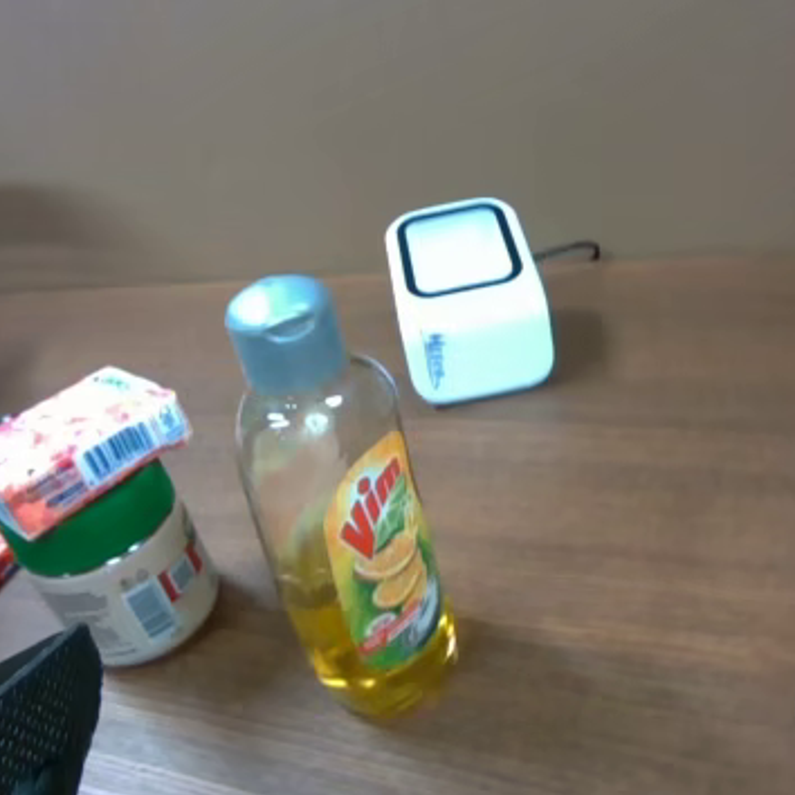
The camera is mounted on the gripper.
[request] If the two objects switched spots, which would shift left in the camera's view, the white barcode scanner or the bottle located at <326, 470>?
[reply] The white barcode scanner.
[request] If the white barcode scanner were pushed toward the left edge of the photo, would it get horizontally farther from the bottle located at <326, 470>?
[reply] No.
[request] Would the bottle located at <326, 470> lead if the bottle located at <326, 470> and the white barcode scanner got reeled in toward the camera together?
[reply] Yes.
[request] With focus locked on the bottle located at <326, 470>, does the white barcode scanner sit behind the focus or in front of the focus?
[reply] Behind the focus.
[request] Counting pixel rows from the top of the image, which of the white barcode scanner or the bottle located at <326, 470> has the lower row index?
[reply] The white barcode scanner.
